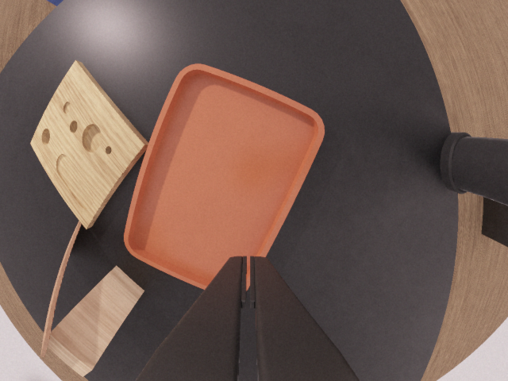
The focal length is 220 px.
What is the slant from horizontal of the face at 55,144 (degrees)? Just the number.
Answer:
0
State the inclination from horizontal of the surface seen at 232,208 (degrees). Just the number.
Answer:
0
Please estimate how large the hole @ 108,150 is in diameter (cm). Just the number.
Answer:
1
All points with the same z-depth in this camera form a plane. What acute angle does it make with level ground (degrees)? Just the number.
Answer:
11
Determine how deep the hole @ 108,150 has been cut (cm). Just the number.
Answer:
1
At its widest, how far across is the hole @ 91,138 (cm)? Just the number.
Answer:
3
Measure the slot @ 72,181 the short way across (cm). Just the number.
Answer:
3
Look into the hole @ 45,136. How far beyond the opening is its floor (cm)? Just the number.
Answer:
1
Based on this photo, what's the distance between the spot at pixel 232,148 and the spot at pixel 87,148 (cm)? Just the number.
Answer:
19
